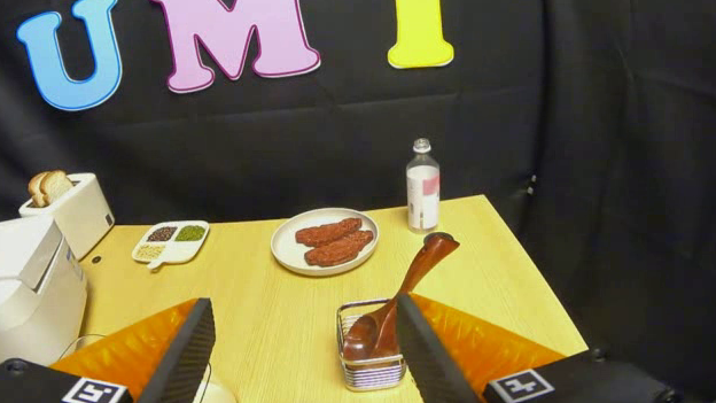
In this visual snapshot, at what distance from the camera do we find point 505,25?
0.748 m

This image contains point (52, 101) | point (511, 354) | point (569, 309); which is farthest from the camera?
point (569, 309)

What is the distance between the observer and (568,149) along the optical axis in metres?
0.842

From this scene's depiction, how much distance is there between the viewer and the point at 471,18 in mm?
729

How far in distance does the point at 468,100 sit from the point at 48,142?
3.622 ft

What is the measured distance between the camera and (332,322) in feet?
1.682

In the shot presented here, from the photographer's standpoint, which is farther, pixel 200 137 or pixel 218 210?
pixel 218 210

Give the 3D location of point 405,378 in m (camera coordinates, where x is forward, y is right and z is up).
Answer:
(0.402, 0.067, -0.250)

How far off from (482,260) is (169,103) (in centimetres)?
75.3

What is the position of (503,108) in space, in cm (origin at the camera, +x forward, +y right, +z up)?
(85.8, 38.0, 25.1)

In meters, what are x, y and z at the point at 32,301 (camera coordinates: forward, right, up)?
(0.325, -0.414, -0.182)

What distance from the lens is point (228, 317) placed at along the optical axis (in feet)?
1.730

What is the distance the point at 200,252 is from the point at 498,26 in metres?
0.894

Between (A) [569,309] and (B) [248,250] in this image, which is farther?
(A) [569,309]

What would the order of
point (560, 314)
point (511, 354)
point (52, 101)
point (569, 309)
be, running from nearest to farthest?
point (511, 354) < point (560, 314) < point (52, 101) < point (569, 309)

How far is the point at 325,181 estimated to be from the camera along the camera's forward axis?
2.924 ft

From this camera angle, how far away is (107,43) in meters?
0.623

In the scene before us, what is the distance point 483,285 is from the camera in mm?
539

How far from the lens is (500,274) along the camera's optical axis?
1.815 feet

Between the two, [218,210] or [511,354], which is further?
[218,210]

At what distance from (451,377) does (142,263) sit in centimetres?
73.9

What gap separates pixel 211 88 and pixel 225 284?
0.480 metres

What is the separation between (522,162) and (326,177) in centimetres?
54.8
